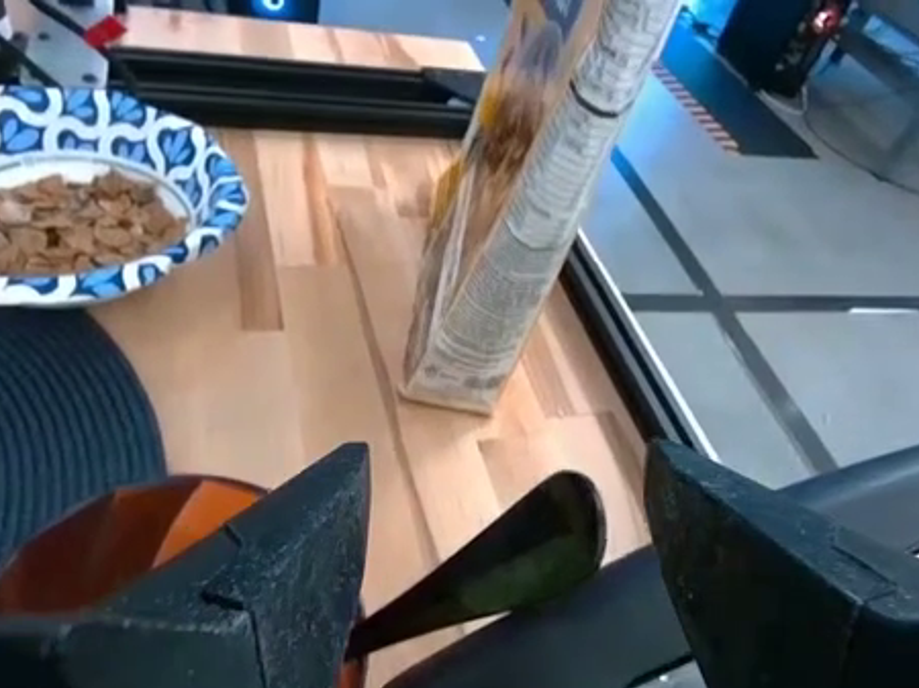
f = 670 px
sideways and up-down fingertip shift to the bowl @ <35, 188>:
Left 253 mm / up 16 mm.
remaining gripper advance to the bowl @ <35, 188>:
294 mm.
